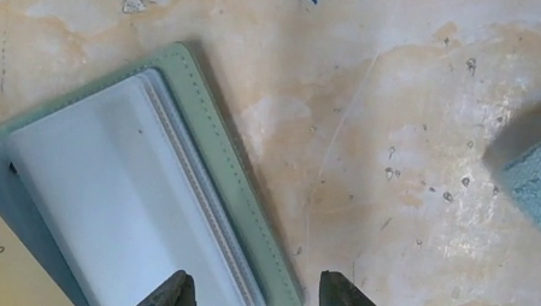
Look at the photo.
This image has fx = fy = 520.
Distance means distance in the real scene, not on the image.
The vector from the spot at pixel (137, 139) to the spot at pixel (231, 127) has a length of 3.4 cm.
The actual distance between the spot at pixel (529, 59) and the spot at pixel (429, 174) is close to 4.5 cm.
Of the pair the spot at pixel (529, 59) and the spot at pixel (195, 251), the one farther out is the spot at pixel (195, 251).
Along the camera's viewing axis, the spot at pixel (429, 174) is 17.3 cm out.
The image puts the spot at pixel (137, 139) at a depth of 18.4 cm.
